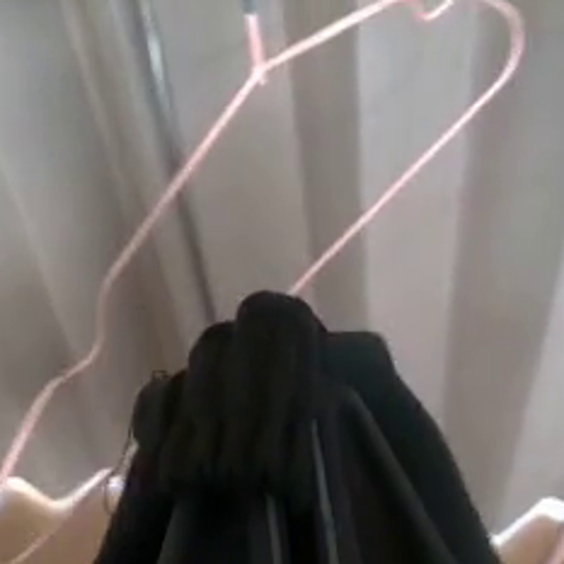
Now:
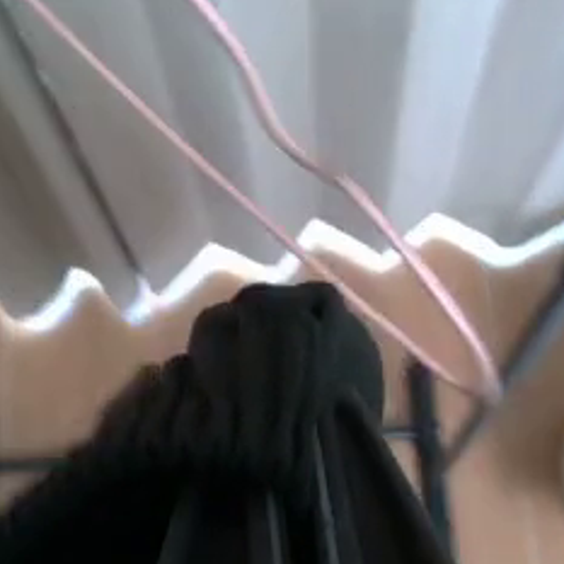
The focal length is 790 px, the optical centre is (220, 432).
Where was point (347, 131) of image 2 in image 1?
[470, 391]
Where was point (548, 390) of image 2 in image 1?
out of view
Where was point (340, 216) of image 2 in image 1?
hidden
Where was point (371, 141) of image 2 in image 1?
[492, 403]
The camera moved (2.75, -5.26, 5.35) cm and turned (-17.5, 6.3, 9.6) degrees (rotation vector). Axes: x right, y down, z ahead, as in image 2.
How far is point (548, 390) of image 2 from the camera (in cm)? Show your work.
Same point in image 1: out of view, so can't triangulate
Depth ≈ 126.8 cm
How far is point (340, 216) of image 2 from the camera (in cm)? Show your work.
Same point in image 1: hidden, so can't triangulate
Depth ≈ 121.6 cm
